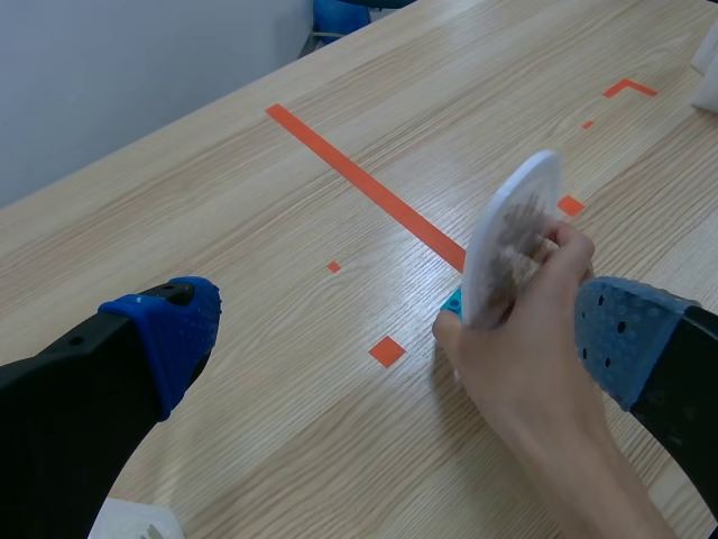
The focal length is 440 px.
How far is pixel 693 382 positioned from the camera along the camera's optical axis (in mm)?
78

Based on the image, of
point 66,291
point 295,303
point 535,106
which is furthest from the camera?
point 535,106

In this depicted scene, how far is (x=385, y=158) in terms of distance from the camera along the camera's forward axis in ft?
1.458

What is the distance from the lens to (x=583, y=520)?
0.197 meters

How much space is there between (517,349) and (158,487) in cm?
24.3

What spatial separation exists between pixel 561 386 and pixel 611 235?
0.207 m

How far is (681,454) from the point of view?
3.24 inches

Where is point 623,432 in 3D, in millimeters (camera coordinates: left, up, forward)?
(-167, -99, 280)

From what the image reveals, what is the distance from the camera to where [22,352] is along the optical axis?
0.353m

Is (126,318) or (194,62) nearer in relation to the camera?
(126,318)

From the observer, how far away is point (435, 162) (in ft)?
1.427

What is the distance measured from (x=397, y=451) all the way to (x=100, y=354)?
0.794 feet

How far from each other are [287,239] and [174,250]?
0.344ft

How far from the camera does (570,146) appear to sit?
43.2cm

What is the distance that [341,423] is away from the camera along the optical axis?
29.9 cm

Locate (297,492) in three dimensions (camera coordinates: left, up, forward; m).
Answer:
(0.041, -0.135, 0.277)

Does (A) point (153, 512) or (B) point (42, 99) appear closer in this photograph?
(A) point (153, 512)

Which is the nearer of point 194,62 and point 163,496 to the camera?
point 163,496

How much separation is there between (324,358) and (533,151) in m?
0.290

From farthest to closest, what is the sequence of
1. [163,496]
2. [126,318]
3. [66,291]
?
[66,291]
[163,496]
[126,318]

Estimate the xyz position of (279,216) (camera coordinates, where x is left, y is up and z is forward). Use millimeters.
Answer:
(78, 58, 412)

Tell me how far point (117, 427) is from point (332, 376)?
0.798ft

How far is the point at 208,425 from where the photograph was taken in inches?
12.07
